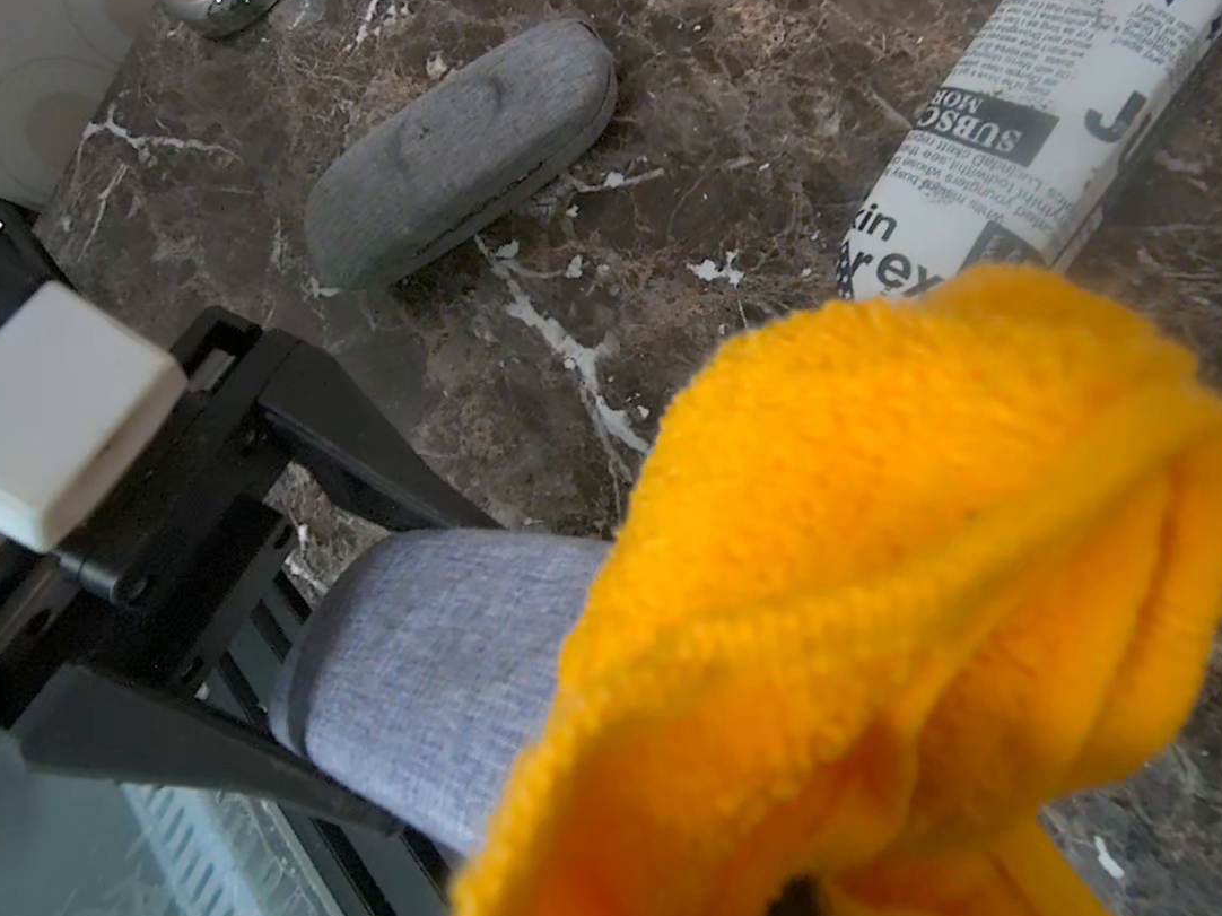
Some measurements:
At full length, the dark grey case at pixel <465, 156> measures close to 7in.
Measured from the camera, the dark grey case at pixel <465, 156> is 13in away.
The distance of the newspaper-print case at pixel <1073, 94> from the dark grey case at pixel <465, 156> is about 9in.
